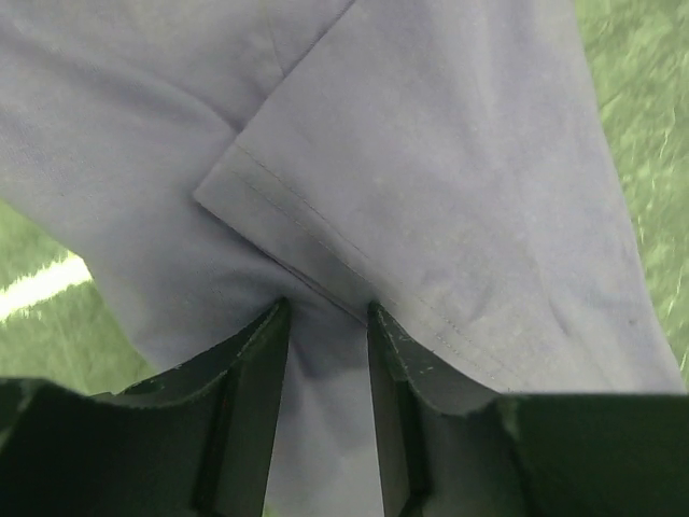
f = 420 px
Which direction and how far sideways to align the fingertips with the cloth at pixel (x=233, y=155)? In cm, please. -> left: 3.1 centimeters
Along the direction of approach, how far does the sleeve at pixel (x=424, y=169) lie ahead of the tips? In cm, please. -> 5.1 centimeters
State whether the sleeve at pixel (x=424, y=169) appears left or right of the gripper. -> right
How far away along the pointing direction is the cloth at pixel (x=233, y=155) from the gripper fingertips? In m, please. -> 0.034 meters
